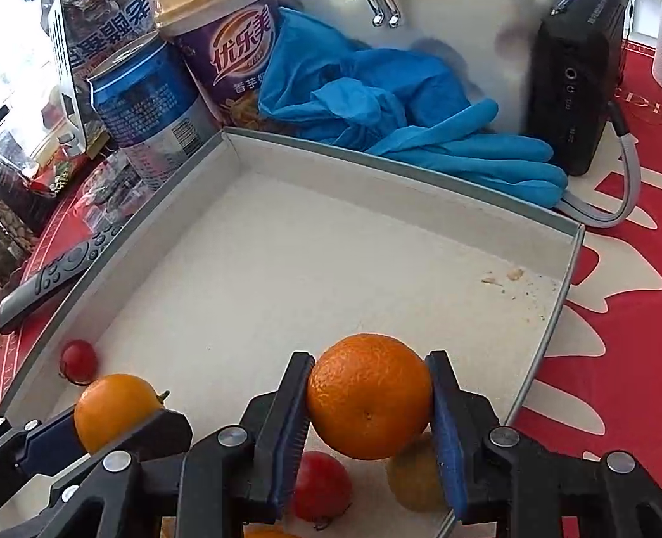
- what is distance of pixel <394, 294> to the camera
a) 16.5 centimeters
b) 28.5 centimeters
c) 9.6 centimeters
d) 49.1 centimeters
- a)
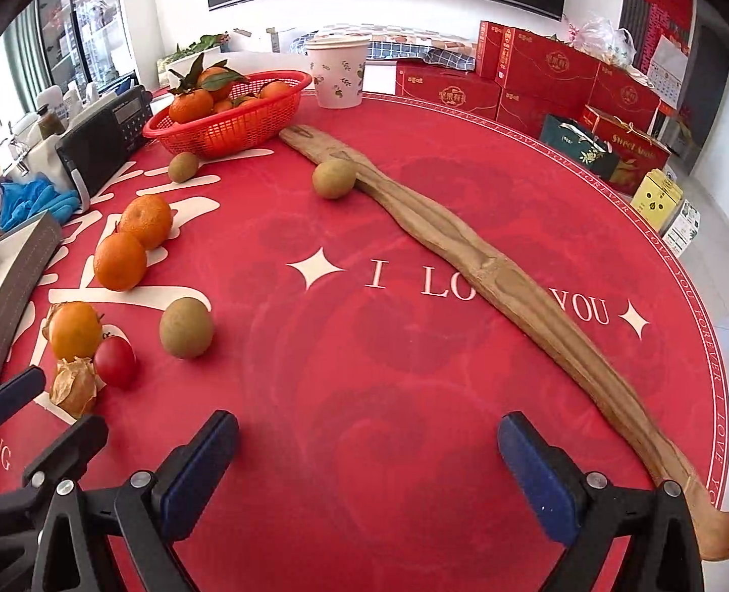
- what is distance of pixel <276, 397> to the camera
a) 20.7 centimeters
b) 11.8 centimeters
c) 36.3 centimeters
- b)
